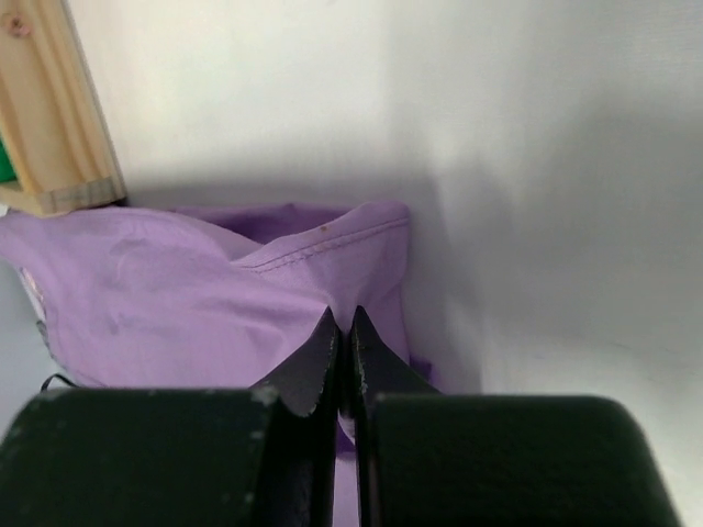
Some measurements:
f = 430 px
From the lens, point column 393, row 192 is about 0.150 meters away.
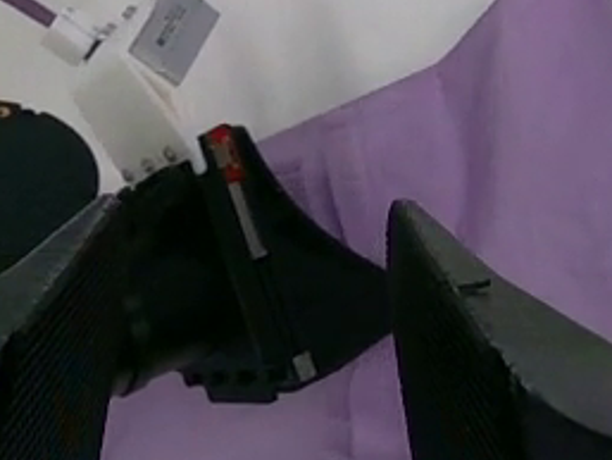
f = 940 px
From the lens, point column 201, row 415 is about 0.461 meters away.
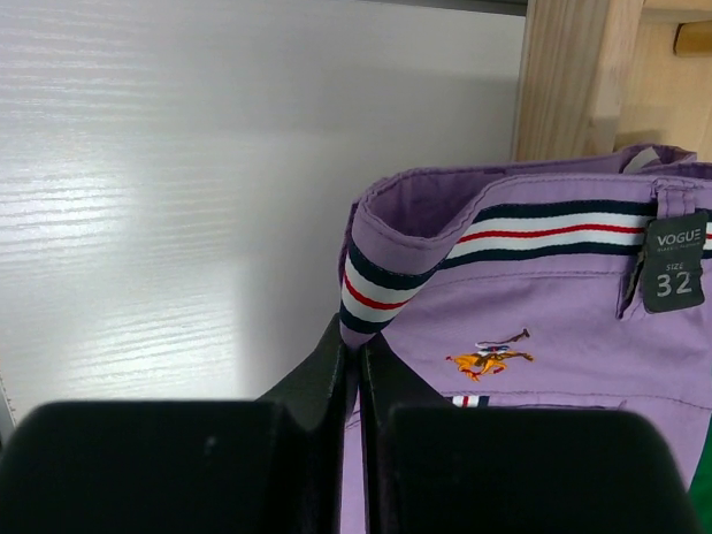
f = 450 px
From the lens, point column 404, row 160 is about 0.227 meters away.
